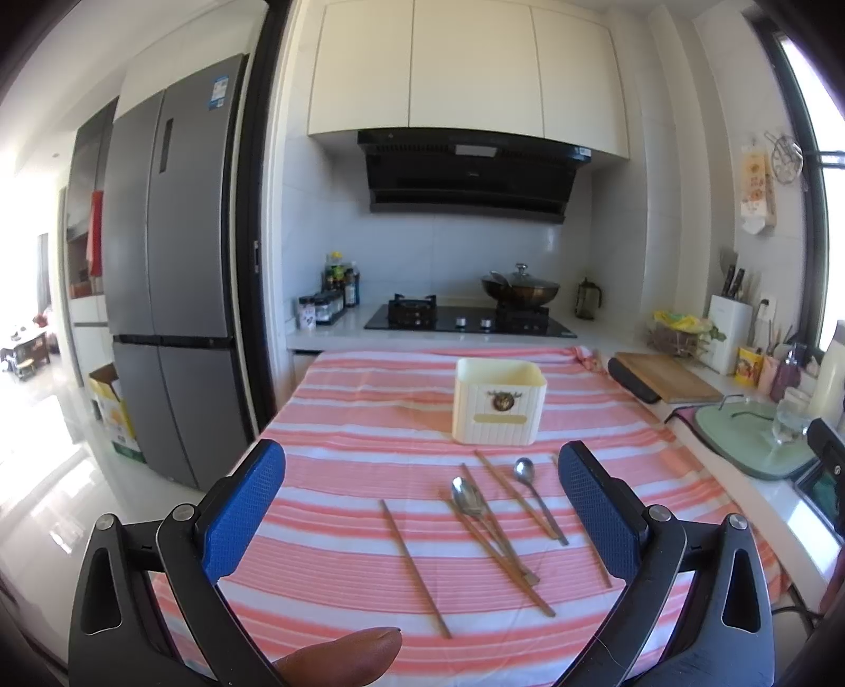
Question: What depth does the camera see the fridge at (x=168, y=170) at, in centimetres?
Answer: 78.7 centimetres

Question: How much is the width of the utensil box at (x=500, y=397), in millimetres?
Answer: 158 millimetres

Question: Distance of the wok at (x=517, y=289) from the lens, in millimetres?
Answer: 1110 millimetres

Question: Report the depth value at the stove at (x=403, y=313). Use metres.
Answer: 1.216 metres

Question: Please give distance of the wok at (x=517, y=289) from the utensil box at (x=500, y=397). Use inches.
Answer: 26.6 inches

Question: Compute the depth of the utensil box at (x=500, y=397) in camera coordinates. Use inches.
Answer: 21.2 inches

